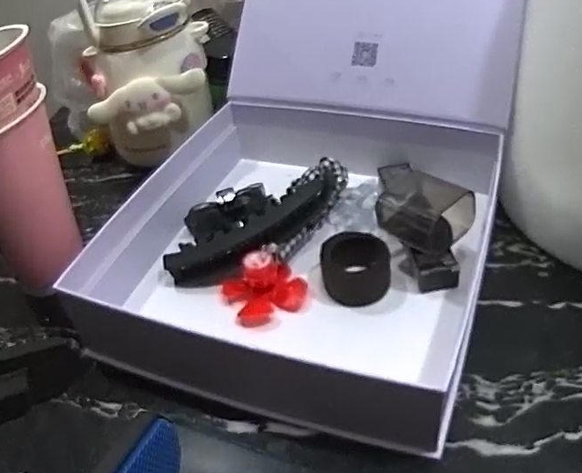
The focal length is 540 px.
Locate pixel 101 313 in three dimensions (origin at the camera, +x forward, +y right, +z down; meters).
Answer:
(0.280, -0.104, 0.040)

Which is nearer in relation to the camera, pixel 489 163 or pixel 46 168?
pixel 46 168

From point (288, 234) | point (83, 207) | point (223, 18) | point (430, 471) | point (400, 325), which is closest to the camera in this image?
point (430, 471)

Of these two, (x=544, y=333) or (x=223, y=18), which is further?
(x=223, y=18)

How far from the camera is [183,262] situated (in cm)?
34.4

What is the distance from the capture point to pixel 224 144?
0.440 meters

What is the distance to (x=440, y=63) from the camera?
14.48 inches

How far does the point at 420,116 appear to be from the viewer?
0.378 meters

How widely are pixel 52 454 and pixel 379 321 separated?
209 millimetres

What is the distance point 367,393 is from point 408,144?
0.725 feet

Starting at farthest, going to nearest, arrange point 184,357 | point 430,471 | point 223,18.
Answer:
point 223,18, point 184,357, point 430,471

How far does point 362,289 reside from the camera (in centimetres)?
31.4

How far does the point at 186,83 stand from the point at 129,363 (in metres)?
0.217

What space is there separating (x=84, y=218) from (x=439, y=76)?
30.8 centimetres

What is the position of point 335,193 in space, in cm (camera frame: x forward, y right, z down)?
(36.2, 2.9, -2.9)

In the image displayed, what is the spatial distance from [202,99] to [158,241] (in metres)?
0.145

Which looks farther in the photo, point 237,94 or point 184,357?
point 237,94

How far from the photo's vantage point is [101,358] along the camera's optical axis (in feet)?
1.046

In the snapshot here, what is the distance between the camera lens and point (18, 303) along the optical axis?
14.61 inches

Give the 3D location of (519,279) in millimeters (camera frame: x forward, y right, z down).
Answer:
(327, 146, 28)

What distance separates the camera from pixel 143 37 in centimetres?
39.8

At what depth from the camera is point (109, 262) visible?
0.333 m

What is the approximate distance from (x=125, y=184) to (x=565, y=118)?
1.191 feet
